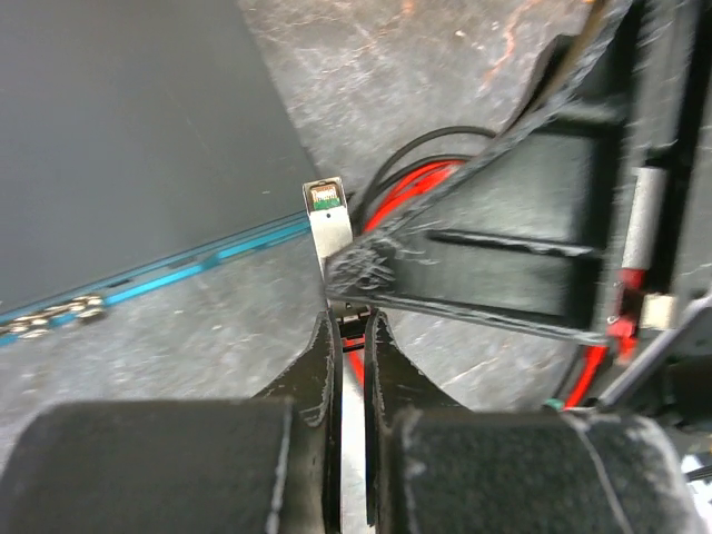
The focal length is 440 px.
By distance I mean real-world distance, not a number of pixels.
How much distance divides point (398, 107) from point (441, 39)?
0.10 m

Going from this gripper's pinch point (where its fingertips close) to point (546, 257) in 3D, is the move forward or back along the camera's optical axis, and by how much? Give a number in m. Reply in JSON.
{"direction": "back", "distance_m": 0.033}

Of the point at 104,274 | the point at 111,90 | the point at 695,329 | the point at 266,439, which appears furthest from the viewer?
the point at 695,329

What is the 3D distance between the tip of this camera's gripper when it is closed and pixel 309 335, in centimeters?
15.8

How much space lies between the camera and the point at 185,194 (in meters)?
0.26

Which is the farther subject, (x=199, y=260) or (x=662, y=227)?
(x=199, y=260)

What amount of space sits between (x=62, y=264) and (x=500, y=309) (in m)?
0.23

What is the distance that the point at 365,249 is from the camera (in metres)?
0.12

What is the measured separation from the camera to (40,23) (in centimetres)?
25.7

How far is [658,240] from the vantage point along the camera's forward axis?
0.11 m

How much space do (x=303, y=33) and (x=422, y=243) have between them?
0.32 m

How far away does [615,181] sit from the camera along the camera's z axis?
0.362 feet

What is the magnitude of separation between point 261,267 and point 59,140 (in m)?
0.14

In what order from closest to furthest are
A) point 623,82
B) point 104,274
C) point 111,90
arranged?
1. point 623,82
2. point 104,274
3. point 111,90

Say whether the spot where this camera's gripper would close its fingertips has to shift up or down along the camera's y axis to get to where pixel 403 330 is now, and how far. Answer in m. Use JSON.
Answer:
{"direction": "down", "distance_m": 0.027}

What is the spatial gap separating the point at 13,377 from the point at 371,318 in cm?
23.3

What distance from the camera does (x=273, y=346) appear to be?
0.956 feet

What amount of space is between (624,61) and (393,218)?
68 mm

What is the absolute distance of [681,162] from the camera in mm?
104

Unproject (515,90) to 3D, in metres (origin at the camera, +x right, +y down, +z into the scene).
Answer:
(0.150, -0.174, 0.423)

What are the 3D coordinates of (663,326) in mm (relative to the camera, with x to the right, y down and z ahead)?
(77, 15, 111)

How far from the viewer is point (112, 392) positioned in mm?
257

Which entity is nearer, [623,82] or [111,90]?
[623,82]

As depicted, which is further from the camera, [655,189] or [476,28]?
[476,28]

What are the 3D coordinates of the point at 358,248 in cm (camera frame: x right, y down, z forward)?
(-0.1, -0.6, 12.3)

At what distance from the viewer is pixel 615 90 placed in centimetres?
10.5

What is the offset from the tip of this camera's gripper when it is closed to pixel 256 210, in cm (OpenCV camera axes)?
(-6.3, -5.4, 11.8)
